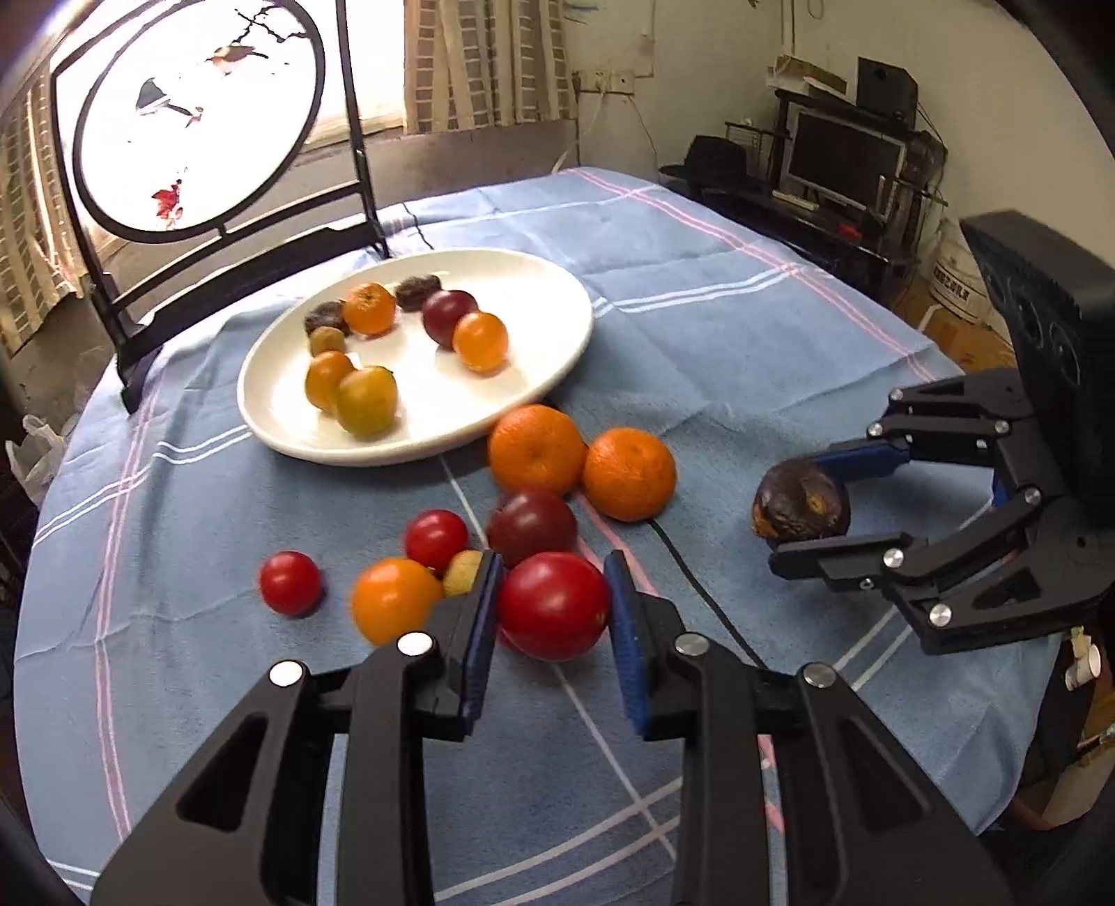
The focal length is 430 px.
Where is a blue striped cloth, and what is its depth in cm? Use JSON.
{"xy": [732, 313], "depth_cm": 32.9}
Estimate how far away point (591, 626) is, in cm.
10.1
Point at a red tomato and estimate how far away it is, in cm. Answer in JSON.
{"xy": [553, 605], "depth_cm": 9.9}
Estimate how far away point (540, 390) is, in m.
0.22
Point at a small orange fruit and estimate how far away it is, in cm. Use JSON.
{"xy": [394, 599], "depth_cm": 14.6}
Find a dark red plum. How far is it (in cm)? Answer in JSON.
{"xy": [531, 524], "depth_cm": 16.5}
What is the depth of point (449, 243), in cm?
45.5
